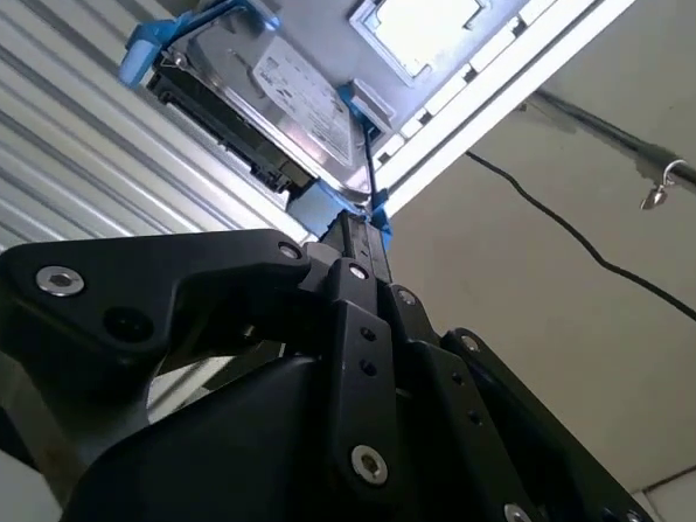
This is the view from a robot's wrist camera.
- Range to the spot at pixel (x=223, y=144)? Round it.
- I'd estimate 17 centimeters.
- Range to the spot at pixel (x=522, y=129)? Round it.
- I'd estimate 120 centimeters.
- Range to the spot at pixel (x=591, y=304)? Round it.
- I'd estimate 156 centimeters.
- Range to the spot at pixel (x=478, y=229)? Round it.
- I'd estimate 137 centimeters.
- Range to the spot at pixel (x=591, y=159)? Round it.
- I'd estimate 126 centimeters.
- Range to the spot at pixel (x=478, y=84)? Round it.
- I'd estimate 32 centimeters.
